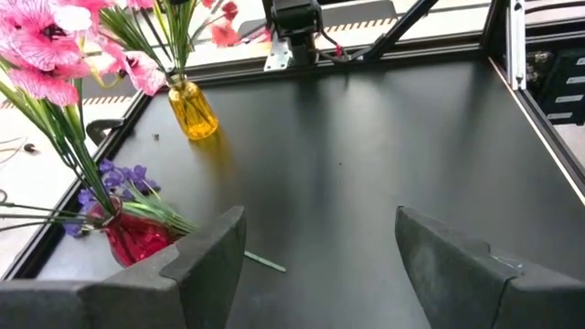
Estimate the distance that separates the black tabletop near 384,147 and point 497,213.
I get 169 mm.
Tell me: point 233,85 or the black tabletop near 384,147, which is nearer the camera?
Looks like the black tabletop near 384,147.
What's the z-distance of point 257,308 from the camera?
The depth is 328 mm.
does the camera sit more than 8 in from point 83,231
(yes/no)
Yes.
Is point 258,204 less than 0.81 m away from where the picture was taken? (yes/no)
Yes.
